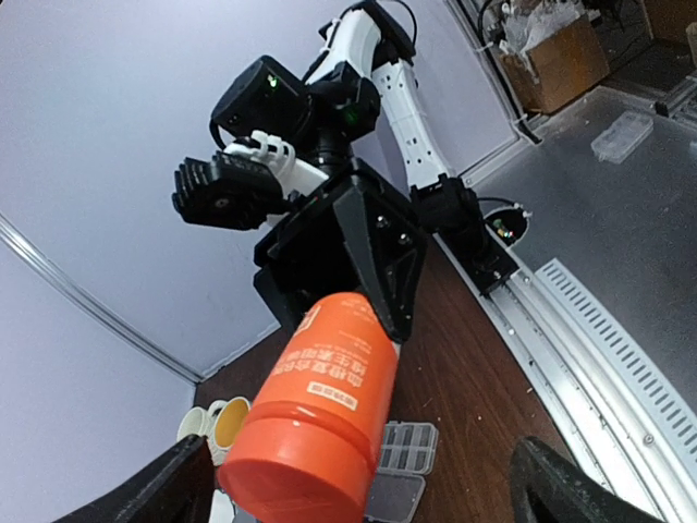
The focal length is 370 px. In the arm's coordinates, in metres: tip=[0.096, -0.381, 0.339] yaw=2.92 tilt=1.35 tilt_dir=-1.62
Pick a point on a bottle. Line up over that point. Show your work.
Bottle: at (301, 463)
Spot straight below the gripper: below the picture
Error right in the picture ≈ -0.015 m
Error up in the picture ≈ 0.000 m
Picture right, in the arm's axes = (cos(yaw), sin(yaw)) = (cos(2.92), sin(2.92)) = (-0.976, 0.220)
Picture up, in the arm's axes = (-sin(yaw), cos(yaw)) = (-0.220, -0.976)
Move = error right × picture right + error up × picture up = -0.015 × (-0.976, 0.220) + 0.000 × (-0.220, -0.976) = (0.015, -0.003) m
Target = tip + move = (0.096, -0.381) + (0.015, -0.003) = (0.111, -0.384) m
Distance to move = √(0.015² + (-0.003)²) = 0.015 m
Lined up before moving (within 0.02 m)? 0.015 < 0.02, so yes
